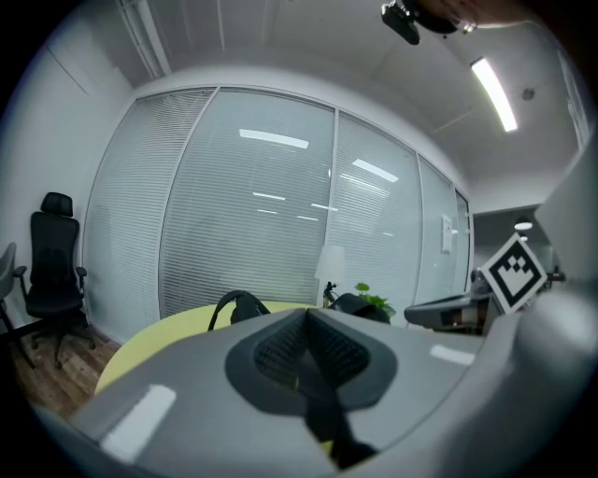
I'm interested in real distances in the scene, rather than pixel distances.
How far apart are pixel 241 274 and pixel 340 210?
0.739 m

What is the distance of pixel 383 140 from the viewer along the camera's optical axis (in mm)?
1062

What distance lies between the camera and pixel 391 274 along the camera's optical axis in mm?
1004

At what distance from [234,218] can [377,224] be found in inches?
38.74

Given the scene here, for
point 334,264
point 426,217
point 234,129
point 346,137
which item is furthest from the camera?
point 426,217

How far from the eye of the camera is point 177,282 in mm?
668

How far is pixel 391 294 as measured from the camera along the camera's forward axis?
100.5cm

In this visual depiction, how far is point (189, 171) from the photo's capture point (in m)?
0.705

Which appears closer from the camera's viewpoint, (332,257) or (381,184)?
(332,257)

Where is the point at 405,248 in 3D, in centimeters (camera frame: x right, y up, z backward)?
(91.3, -8.7, -105.5)

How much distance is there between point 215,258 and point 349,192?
3.170ft

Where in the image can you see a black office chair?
(55, 272)

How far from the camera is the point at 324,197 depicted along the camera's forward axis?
898 millimetres

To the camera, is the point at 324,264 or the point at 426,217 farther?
the point at 426,217

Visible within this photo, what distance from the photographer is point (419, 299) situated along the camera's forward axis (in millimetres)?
1094

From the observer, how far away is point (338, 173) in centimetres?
92.7

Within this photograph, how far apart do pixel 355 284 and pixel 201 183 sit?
1.203 m

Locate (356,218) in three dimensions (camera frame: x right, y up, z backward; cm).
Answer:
(39.0, 13.9, -94.1)
